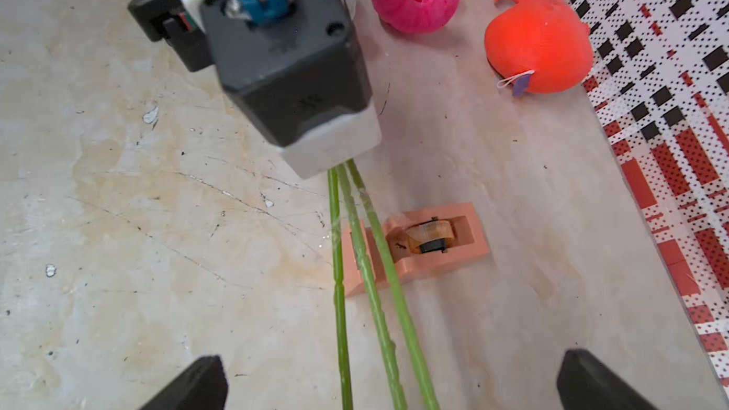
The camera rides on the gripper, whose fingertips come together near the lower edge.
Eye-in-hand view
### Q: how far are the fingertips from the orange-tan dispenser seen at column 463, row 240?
Around 0.213 meters

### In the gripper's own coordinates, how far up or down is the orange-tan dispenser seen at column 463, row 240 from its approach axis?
Down by 0.084 meters

